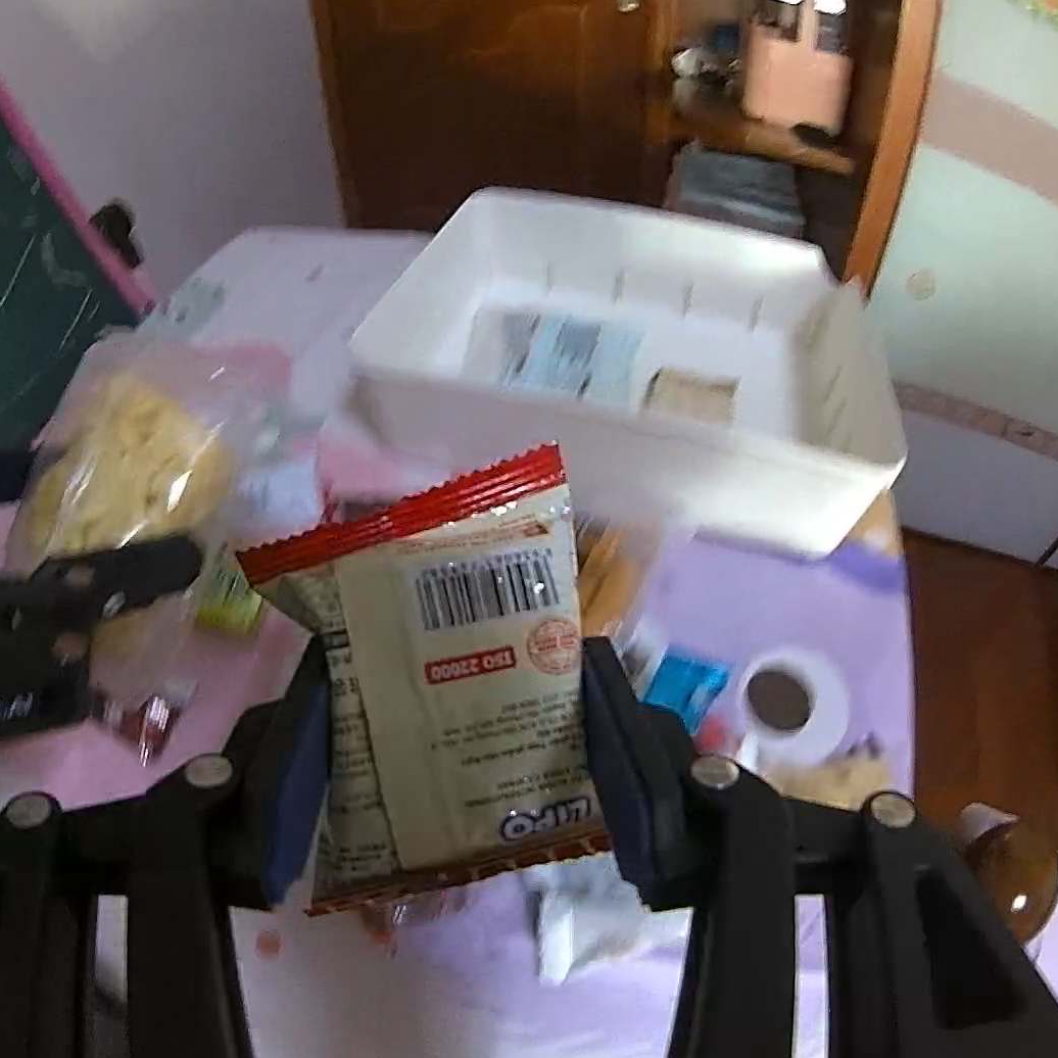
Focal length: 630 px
In the photo, is the puffed snack bag located at (131, 472) further right or further left than the bin located at (621, 441)?

left

Is the barcode farther from the camera than the puffed snack bag located at (131, 472)? Answer farther if so, closer if not.

closer

Moving the puffed snack bag located at (131, 472) horizontally to reach the barcode: right or left?

right

Is the puffed snack bag located at (131, 472) at a smaller or larger distance from the camera than the bin located at (621, 441)? Say closer or farther.

closer

Is the barcode less than 2.1 cm in width?

Yes

